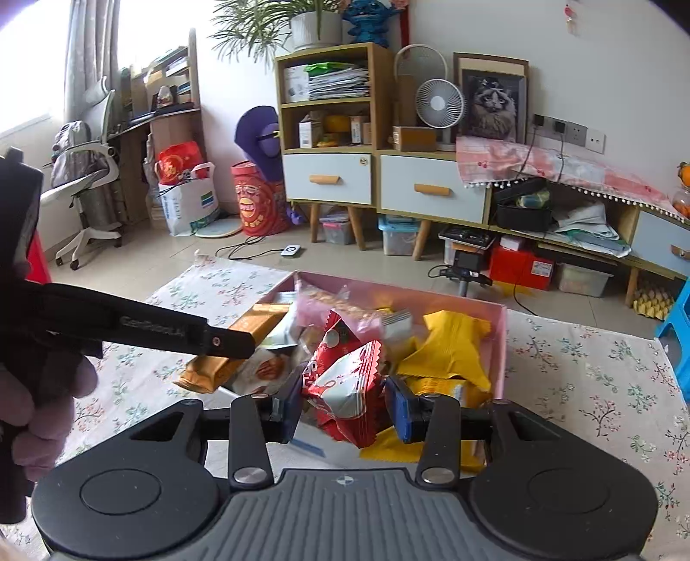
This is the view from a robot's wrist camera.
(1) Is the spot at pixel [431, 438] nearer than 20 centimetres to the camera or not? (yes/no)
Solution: yes
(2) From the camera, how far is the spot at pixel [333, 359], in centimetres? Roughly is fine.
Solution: Roughly 14 centimetres.
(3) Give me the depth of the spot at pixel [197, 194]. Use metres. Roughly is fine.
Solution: 1.52 metres.
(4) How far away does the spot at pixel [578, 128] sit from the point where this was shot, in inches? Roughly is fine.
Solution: Maybe 33 inches.
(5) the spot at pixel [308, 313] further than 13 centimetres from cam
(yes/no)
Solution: yes
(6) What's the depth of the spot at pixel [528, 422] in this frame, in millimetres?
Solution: It's 74 millimetres away.
